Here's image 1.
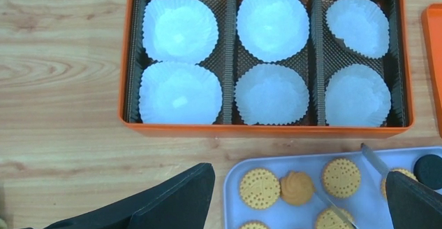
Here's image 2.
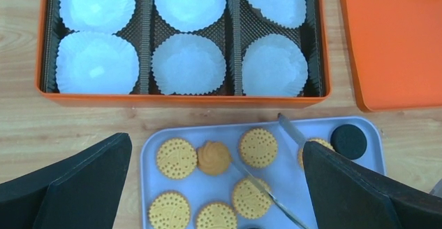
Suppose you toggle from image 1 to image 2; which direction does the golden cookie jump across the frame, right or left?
left
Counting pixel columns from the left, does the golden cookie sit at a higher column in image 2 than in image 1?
no
